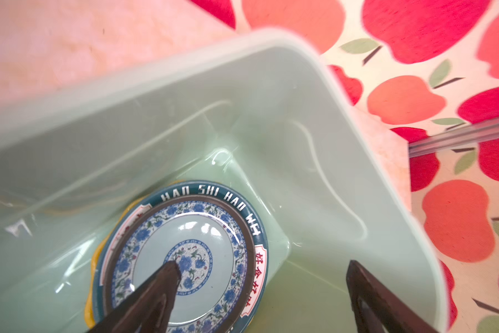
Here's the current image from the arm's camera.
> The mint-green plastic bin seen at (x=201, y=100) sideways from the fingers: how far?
Left: 3.8 cm.
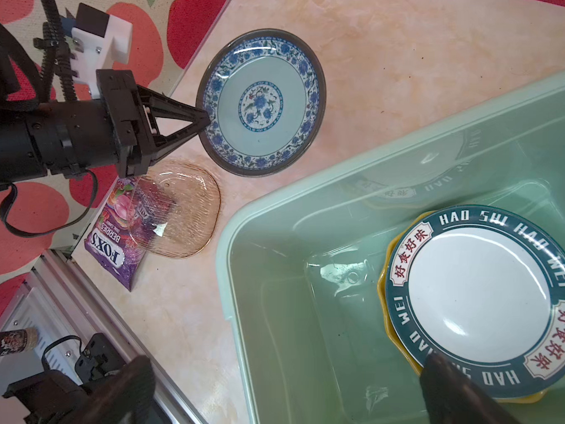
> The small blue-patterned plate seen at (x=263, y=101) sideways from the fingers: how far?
Left: 2.3 cm.
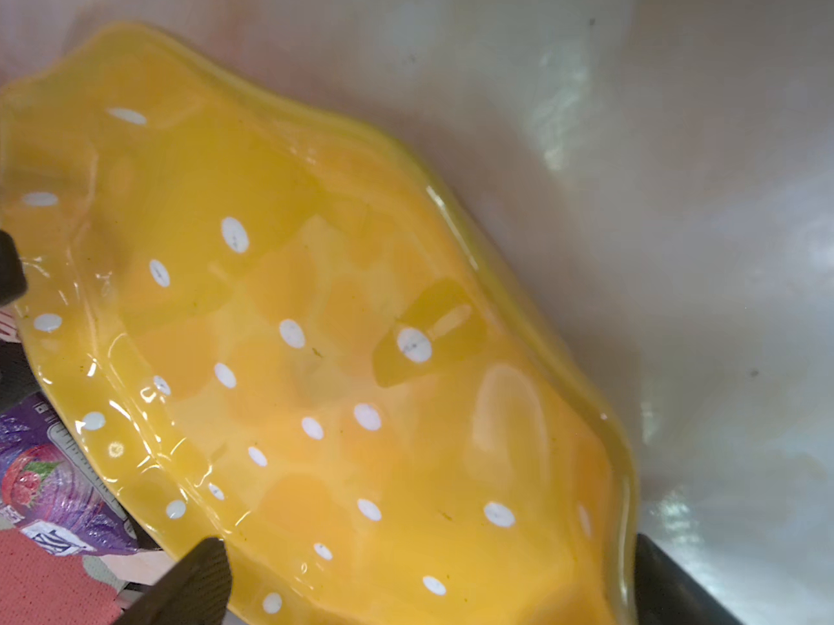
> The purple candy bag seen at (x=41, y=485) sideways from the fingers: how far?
Left: 19.2 cm.
